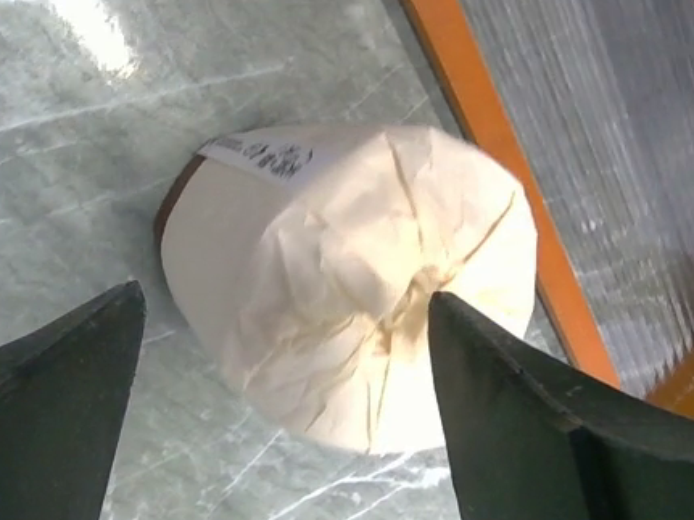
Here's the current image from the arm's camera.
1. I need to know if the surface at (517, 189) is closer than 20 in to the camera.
yes
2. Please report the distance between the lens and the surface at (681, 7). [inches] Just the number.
14.9
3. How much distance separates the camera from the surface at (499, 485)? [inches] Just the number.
3.8
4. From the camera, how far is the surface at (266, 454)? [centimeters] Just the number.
33.5
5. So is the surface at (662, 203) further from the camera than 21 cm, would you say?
yes
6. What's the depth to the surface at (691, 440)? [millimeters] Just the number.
67
